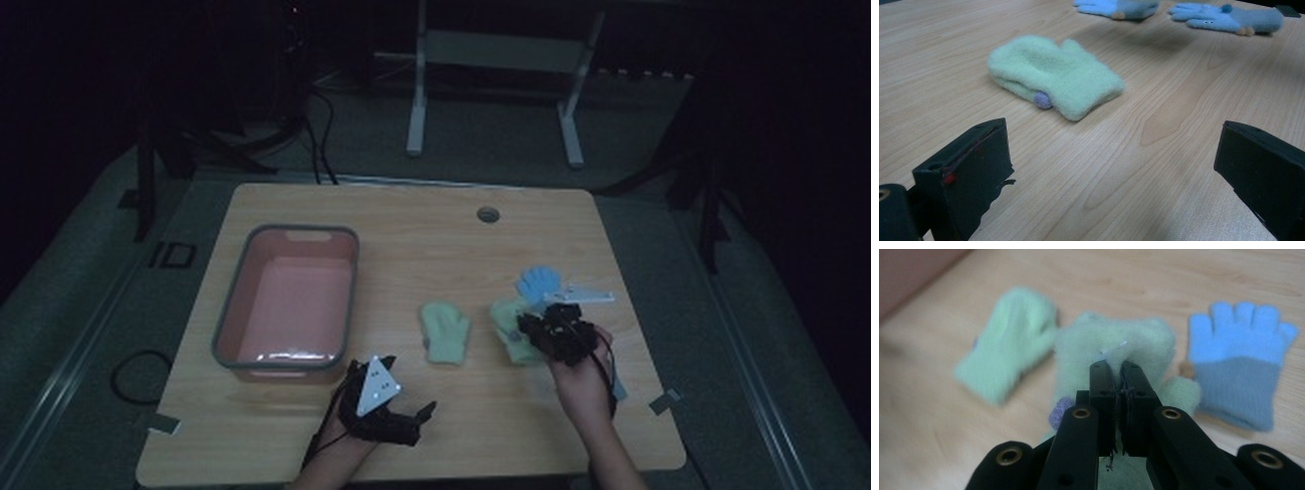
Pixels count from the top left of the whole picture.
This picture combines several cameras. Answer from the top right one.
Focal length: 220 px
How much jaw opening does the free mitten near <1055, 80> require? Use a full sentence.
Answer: The free mitten near <1055, 80> is roughly 4.3 inches across.
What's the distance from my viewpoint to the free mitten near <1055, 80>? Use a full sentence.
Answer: The range from the camera to the free mitten near <1055, 80> is 6.8 inches.
